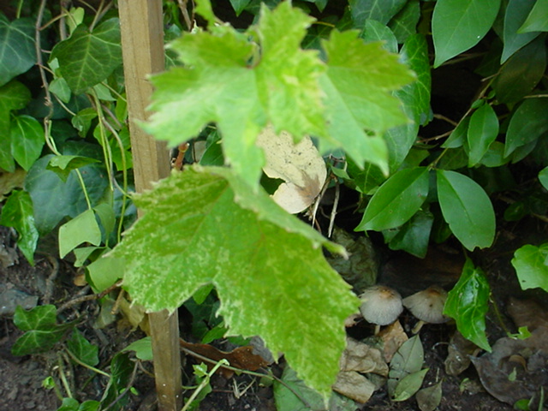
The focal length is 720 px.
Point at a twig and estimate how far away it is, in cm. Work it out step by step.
Position in the image: (88, 297)
Edges: (57, 309), (121, 283)
Apparent span = √((121 - 57)² + (309 - 283)²) = 69 px
True span ≈ 5.0 cm
Distance = focal length × true span / apparent span = 720 × 5.0 / 69 = 52.2 cm
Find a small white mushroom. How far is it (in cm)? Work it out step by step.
Position in the image: (380, 306)
Edges: (369, 287), (390, 323)
Apparent span = √((390 - 369)² + (323 - 287)²) = 42 px
True span ≈ 3.5 cm
Distance = focal length × true span / apparent span = 720 × 3.5 / 42 = 60.0 cm
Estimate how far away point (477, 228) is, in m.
0.489
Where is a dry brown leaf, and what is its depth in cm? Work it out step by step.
Position in the image: (232, 356)
Edges: (181, 346), (266, 365)
Apparent span = √((266 - 181)² + (365 - 346)²) = 87 px
True span ≈ 6.7 cm
Distance = focal length × true span / apparent span = 720 × 6.7 / 87 = 55.4 cm
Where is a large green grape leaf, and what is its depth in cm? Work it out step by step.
Position in the image: (241, 267)
Edges: (136, 197), (343, 336)
Apparent span = √((343 - 136)² + (336 - 197)²) = 249 px
True span ≈ 10.8 cm
Distance = focal length × true span / apparent span = 720 × 10.8 / 249 = 31.2 cm
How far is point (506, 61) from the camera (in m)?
0.489
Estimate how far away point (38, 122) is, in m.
0.549
